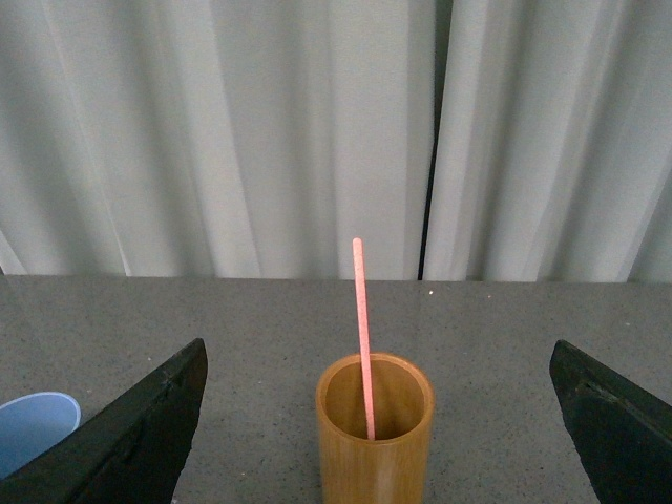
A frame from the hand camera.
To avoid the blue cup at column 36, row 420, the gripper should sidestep right.
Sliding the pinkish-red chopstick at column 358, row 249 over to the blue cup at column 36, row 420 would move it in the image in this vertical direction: down.
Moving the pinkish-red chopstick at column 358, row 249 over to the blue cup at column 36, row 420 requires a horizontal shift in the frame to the left.
